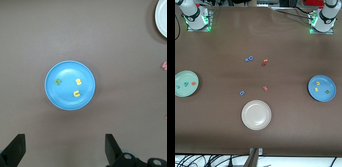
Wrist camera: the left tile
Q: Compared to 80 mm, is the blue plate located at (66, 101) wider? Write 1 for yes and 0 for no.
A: 1
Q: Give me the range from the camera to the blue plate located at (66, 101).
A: 0.560 m
